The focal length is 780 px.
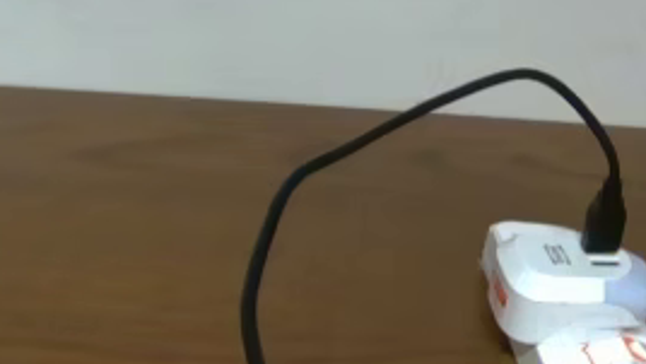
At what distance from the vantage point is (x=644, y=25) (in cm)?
60.5

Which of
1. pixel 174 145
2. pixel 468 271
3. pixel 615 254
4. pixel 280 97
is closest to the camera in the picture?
pixel 615 254

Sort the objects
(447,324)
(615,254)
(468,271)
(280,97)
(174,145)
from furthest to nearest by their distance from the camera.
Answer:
1. (280,97)
2. (174,145)
3. (468,271)
4. (447,324)
5. (615,254)

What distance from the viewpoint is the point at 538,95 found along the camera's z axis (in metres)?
0.632

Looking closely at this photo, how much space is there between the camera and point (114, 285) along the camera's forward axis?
41.1cm

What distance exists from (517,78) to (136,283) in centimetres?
34.8

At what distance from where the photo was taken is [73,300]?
1.307ft

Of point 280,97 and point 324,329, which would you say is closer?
point 324,329

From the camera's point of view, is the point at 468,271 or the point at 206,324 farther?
the point at 468,271

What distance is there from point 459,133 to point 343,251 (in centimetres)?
20.3

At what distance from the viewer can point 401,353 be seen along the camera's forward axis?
37.3 centimetres

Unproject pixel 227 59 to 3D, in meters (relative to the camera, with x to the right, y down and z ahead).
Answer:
(-0.073, -0.094, 0.610)

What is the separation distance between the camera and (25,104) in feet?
2.041

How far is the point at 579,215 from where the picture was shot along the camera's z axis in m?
0.500

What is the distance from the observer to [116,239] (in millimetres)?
452

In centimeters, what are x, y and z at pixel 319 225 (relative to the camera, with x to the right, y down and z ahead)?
(-0.2, 2.7, 47.7)

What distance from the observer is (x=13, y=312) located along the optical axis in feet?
1.273

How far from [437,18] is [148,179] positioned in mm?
250

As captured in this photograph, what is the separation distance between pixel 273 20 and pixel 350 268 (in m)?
0.240

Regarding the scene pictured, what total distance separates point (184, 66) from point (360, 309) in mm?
288

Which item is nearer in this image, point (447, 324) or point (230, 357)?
point (230, 357)

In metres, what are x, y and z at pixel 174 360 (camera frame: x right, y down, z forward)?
(-0.069, 0.083, 0.362)

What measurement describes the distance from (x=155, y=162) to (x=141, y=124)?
0.070 meters
